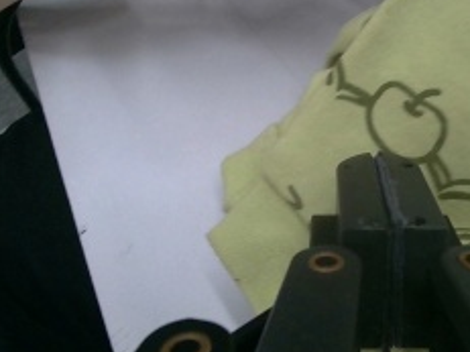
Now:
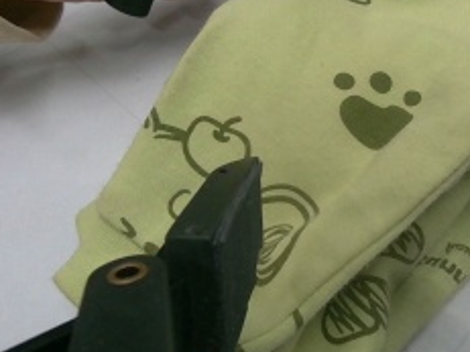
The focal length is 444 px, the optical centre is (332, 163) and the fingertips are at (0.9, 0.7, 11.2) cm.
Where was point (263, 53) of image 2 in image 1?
out of view
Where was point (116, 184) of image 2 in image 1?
[287, 144]
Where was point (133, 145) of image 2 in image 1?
[309, 101]
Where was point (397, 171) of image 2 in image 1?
out of view
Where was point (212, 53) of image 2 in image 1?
[415, 6]
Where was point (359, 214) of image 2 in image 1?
out of view
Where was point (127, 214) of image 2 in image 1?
[296, 182]
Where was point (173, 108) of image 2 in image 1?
[362, 66]
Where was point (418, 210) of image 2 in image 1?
out of view
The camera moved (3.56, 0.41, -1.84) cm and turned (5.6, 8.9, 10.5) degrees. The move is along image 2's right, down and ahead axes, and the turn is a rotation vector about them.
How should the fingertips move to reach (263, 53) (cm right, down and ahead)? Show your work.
In image 1: out of view, so can't triangulate
Estimated depth ≈ 14.8 cm
Right of the camera = (x − centre x) × depth / focal length = (263 − 332) × 14.8 / 444 = -2.3 cm
Down from the camera = (y − centre y) × depth / focal length = (53 − 163) × 14.8 / 444 = -3.7 cm
From the fingertips = (right, down, depth) − fingertips = (-2.3, -3.7, 14.8) − (0.9, 0.7, 11.2) = (-3.2, -4.4, 3.6) cm
Would closing now pinch that exact spot? no
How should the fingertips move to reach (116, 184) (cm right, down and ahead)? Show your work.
In image 1: (287, 144)
Lens distortion: small
Corrected for the turn = (287, 144) rotated by (-5.6, -8.9, -10.5) degrees = (217, 203)
Shift in x = 217 − 116 = 101 px
Pixels from centre = 217 − 332 = -115 px
Depth = (focal length × move right − pixels from centre × move ahead) / shift = (444 × 3.56 − (-115) × (-1.84)) / 101 = (1580.64 − 211.6) / 101 = 1369.04 / 101 = 13.6 cm
Right of the camera = (x − centre x) × depth / focal length = (116 − 332) × 13.6 / 444 = -6.6 cm
Down from the camera = (y − centre y) × depth / focal length = (184 − 163) × 13.6 / 444 = 0.6 cm
From the fingertips = (right, down, depth) − fingertips = (-6.6, 0.6, 13.6) − (0.9, 0.7, 11.2) = (-7.5, -0.1, 2.4) cm
Would closing now pinch that exact spot? no
